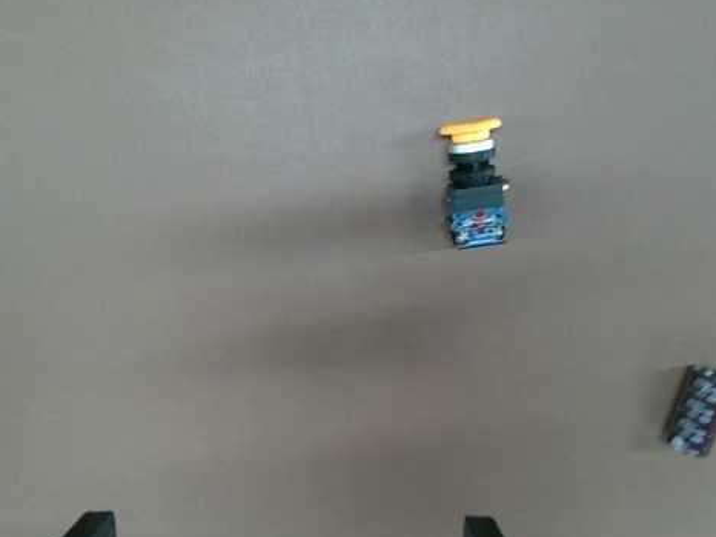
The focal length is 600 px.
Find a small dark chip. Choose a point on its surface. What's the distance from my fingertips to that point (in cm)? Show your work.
Where the fingertips would meet: pixel (295, 531), depth ≈ 16.4 cm
Small dark chip: pixel (699, 411), depth ≈ 42.4 cm
Ahead = object depth - fingertip depth = 42.4 - 16.4 = 26.0 cm
Right of the fingertips ≈ 27.4 cm
Down from the fingertips ≈ 1.0 cm
Straight-line distance = sqrt(ahead^2 + right^2 + down^2) = sqrt(26.0^2 + 27.4^2 + 1.0^2) = 37.8 cm
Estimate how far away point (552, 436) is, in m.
0.461
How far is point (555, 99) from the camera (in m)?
0.389
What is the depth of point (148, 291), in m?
0.439
